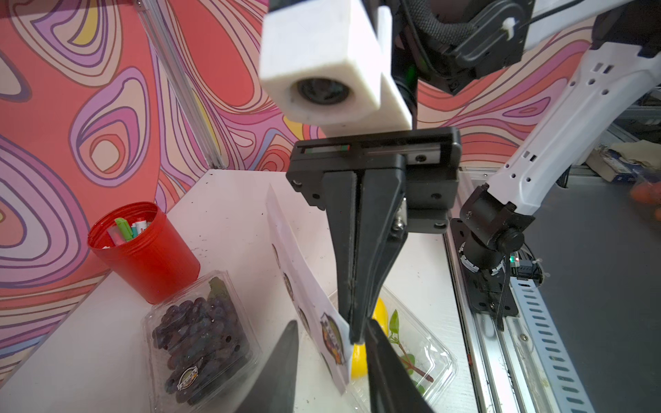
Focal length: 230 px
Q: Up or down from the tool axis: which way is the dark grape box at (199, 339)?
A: down
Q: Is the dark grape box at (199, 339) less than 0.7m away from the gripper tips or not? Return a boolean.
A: true
